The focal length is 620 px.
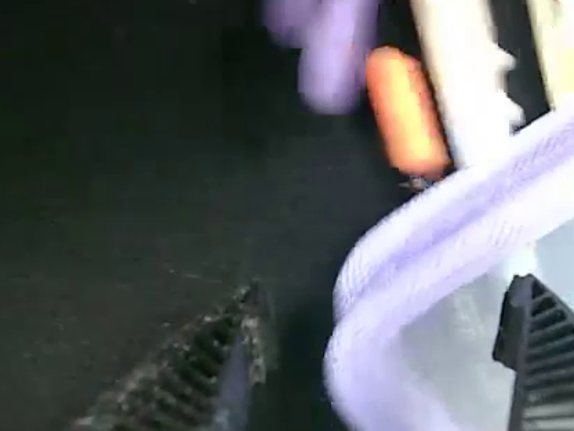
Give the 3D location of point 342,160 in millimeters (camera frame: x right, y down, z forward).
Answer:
(14, -13, 151)

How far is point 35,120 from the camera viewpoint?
5.61 inches

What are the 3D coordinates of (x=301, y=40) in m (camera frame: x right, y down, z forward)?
(0.003, -0.040, 0.142)

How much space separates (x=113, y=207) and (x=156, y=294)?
2.4cm

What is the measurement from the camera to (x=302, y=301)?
0.520 ft

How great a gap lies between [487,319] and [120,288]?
0.299 ft

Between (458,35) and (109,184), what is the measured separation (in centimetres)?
8.6

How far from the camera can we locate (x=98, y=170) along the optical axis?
5.76 inches

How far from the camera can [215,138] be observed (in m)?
0.15

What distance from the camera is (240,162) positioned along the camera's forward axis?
0.488 feet

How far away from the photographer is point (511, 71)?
0.15m

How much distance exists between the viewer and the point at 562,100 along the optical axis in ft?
0.49

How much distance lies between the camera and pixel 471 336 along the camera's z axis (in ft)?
0.51

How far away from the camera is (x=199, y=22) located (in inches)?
5.54

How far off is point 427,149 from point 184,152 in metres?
0.06

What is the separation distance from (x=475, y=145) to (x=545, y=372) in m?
0.06

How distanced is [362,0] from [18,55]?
76 mm

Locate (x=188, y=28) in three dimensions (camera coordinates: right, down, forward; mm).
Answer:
(-22, -42, 141)
